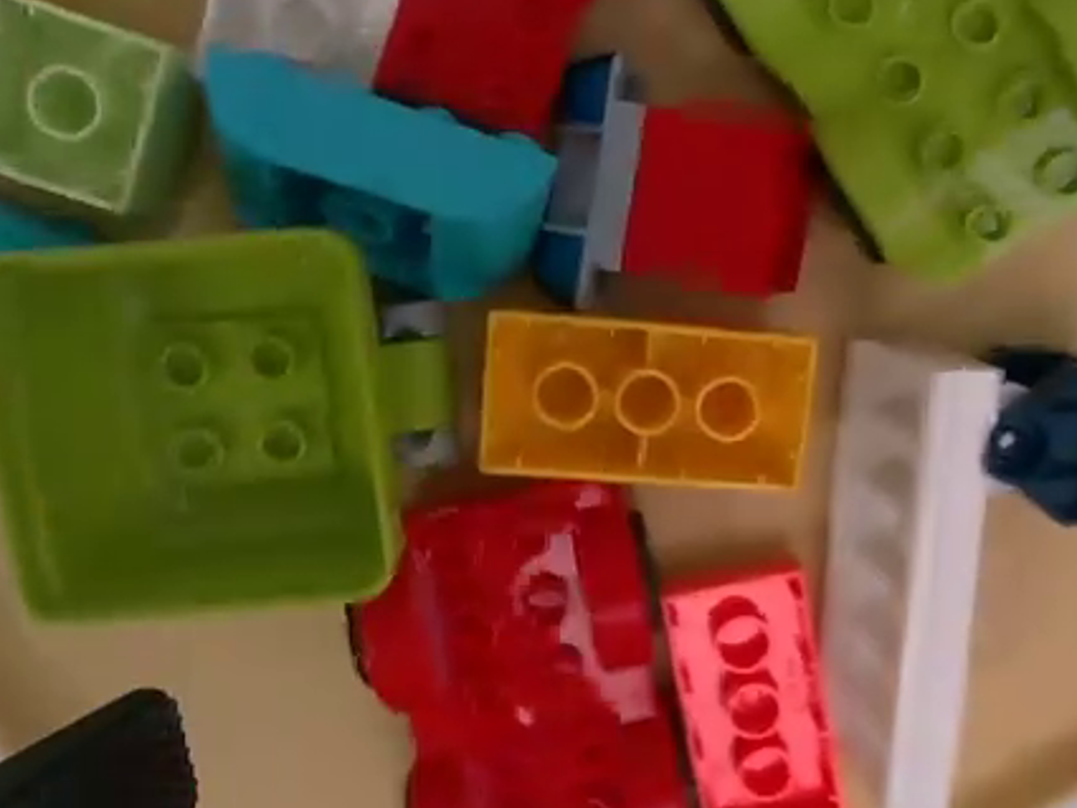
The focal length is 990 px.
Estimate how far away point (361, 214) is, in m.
0.178
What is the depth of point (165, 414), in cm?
17.8
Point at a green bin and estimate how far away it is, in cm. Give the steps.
Location: (188, 424)
Endpoints: (192, 239), (226, 605)
Apparent span = sqrt((226 - 192)^2 + (605 - 239)^2) = 368 px
True span: about 6.4 cm
Depth = focal length * true span / apparent span = 990 * 6.4 / 368 = 17.2 cm
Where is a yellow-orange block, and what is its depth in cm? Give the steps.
Location: (644, 398)
Endpoints: (483, 389), (811, 413)
Apparent span = sqrt((811 - 483)^2 + (413 - 389)^2) = 329 px
True span: about 6.4 cm
Depth = focal length * true span / apparent span = 990 * 6.4 / 329 = 19.3 cm
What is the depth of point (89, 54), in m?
0.173
